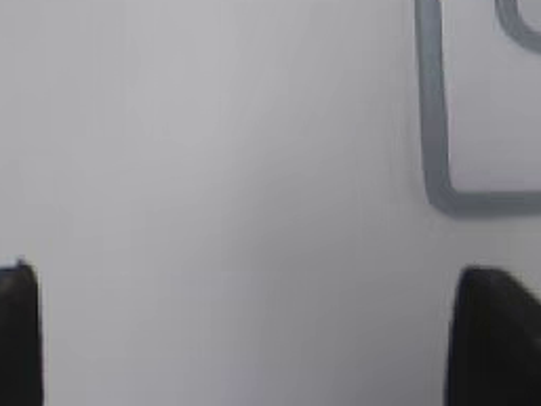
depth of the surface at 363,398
about 39 cm
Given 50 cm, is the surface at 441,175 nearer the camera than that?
yes
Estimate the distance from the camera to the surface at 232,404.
about 39 cm
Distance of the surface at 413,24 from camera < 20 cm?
no
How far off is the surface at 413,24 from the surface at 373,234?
about 8 cm
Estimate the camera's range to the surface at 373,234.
about 38 cm
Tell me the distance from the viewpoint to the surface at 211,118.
about 38 cm
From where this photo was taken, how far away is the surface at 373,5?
about 38 cm
